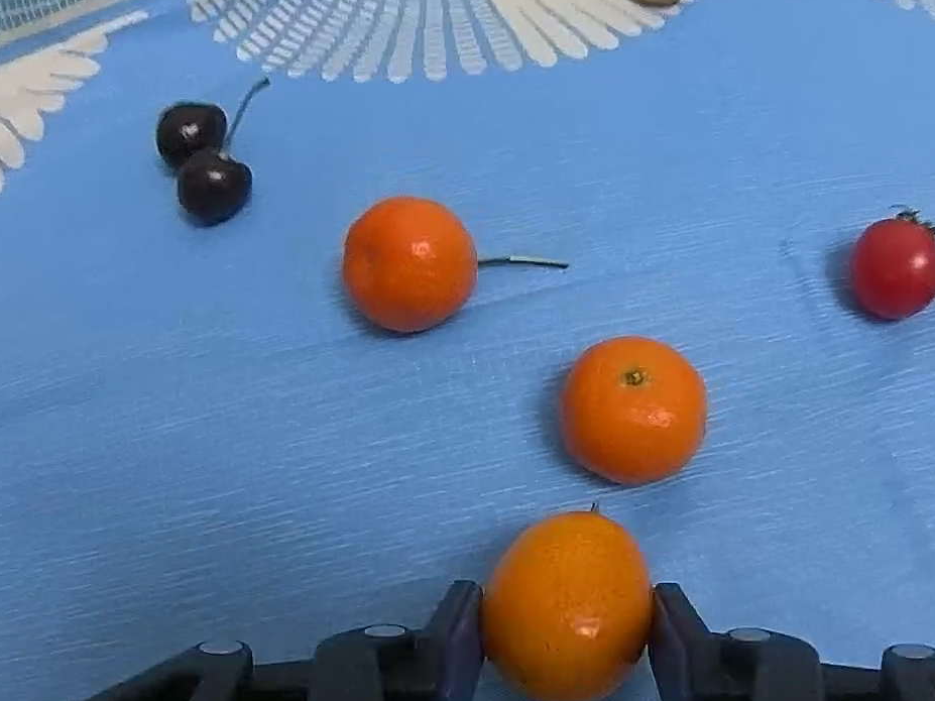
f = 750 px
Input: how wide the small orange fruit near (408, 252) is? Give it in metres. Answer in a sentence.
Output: The estimated width of the small orange fruit near (408, 252) is 0.038 m.
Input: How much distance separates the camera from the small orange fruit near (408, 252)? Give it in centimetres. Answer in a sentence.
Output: From where the picture was taken, the small orange fruit near (408, 252) is about 19.5 cm away.
